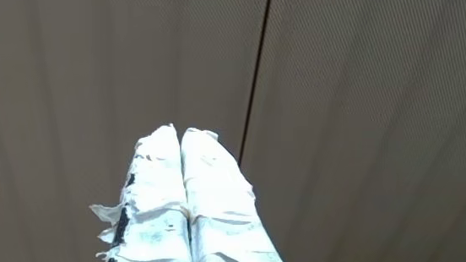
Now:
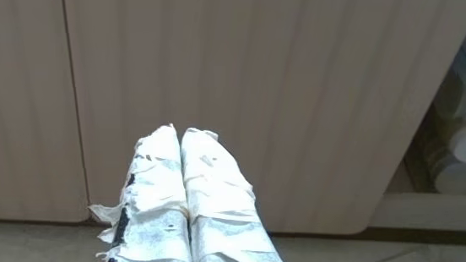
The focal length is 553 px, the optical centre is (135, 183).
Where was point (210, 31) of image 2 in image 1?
[429, 185]
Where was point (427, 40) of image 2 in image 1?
out of view
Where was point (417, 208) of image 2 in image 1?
out of view
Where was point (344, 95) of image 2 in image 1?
out of view
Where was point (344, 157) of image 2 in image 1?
out of view
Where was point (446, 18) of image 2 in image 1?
out of view
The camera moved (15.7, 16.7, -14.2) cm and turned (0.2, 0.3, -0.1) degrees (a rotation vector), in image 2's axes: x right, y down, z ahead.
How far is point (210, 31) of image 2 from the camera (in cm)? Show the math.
Match in image 1: (429, 185)
Lens distortion: small
Corrected for the turn = (429, 185) rotated by (-0.2, -0.3, 0.1) degrees = (425, 187)
Parallax in x = 425 - 210 = 215 px
Pixels from centre = 425 - 135 = 290 px
Depth = (focal length * move right - pixels from centre * move ahead) / parallax = (553 * 15.7 - 290 * (-14.2)) / 215 = (8682.1 - (-4118)) / 215 = 12800.1 / 215 = 59.5 cm
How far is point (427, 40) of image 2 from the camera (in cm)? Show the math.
Match in image 1: out of view, so can't triangulate
Estimated depth ≈ 58.5 cm
